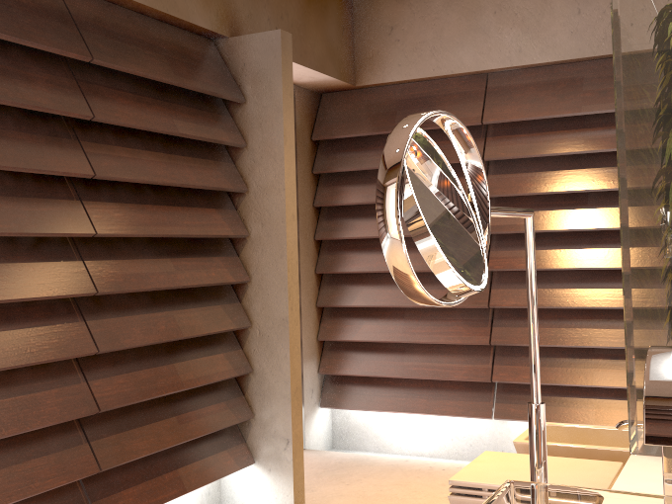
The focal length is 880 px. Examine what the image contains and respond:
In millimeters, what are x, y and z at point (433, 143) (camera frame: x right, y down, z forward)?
(96, -108, 877)

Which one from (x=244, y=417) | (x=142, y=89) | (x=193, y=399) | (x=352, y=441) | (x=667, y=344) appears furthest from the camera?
(x=352, y=441)

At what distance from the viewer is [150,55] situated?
3.15 m

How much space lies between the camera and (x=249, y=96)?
3672 mm

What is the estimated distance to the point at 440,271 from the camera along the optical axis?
0.77 meters

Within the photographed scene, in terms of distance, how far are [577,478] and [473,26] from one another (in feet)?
9.67

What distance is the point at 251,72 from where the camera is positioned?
12.0 ft

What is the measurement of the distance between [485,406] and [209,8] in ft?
8.03

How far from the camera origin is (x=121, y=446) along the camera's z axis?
2913 millimetres

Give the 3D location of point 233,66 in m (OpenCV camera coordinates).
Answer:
(-0.44, -0.79, 3.70)

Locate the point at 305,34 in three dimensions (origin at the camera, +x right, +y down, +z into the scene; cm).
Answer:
(-15, -110, 438)

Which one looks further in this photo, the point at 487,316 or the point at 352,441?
the point at 352,441

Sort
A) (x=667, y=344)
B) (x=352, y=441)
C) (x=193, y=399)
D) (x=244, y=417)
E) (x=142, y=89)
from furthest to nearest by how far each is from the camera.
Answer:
(x=352, y=441) > (x=244, y=417) > (x=193, y=399) > (x=142, y=89) > (x=667, y=344)

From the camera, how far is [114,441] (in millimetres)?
2900

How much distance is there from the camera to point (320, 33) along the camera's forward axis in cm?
455

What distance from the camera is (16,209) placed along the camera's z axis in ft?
8.25

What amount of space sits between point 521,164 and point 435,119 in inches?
151

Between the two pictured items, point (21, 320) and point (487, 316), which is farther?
point (487, 316)

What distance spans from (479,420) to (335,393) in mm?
799

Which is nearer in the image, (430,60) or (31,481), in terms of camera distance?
(31,481)

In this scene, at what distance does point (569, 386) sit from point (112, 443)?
8.18 feet

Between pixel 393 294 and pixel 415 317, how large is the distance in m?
0.17

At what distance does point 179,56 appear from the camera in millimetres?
3352
